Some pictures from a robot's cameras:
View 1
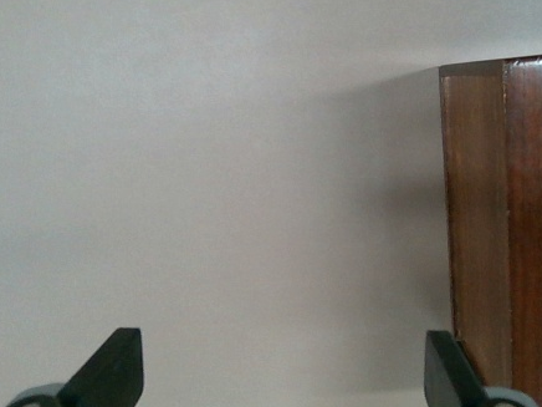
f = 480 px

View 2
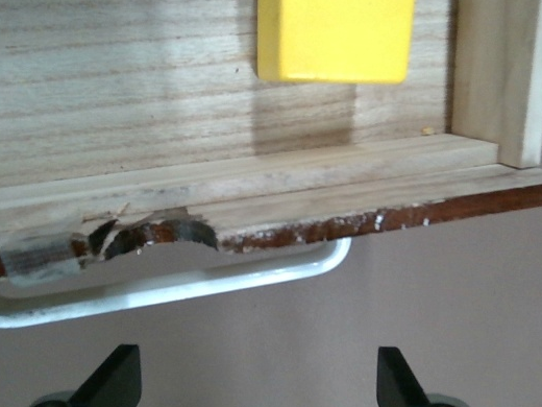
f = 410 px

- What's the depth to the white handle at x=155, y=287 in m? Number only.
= 0.173
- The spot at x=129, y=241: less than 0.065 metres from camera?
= No
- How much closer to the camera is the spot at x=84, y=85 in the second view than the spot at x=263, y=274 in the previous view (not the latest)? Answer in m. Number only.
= 0.444
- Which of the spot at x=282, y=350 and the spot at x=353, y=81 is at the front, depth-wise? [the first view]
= spot at x=353, y=81
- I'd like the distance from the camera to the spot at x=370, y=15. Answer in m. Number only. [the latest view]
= 0.141
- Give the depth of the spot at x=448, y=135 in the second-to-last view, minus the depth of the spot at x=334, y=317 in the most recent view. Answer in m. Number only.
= 0.161
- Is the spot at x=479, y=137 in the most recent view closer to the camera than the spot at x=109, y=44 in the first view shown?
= Yes
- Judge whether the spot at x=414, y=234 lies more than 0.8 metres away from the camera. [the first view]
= No
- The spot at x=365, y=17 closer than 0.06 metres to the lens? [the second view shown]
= No
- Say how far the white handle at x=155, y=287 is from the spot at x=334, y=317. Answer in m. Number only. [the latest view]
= 0.229
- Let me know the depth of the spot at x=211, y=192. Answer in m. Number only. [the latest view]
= 0.159
